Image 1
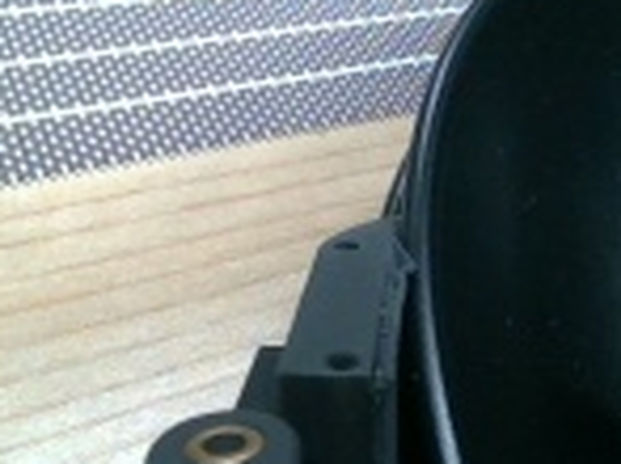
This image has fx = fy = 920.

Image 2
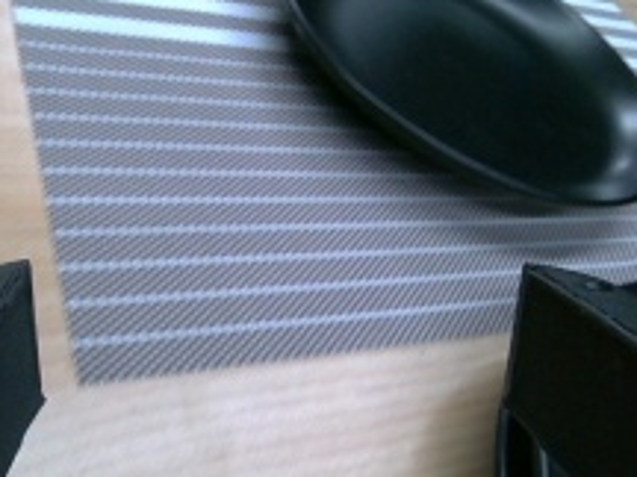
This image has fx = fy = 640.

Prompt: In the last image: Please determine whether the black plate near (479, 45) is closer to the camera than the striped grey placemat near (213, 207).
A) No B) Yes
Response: A

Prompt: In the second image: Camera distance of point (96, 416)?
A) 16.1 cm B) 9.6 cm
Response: A

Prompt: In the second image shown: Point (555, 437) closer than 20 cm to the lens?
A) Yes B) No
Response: A

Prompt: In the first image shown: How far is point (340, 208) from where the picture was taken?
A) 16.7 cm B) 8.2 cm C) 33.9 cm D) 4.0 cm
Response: A

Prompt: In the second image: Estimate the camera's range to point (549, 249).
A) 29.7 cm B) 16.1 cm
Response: A

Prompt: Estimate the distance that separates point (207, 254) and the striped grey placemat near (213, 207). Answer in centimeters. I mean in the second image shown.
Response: 2.1 cm

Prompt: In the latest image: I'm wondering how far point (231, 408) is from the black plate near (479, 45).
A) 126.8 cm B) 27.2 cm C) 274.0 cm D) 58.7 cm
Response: B

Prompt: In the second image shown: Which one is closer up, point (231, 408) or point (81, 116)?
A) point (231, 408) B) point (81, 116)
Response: A

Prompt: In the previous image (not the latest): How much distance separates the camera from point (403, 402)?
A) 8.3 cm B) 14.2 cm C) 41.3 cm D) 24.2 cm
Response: A

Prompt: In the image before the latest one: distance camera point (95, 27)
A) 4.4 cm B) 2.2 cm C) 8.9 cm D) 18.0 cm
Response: D

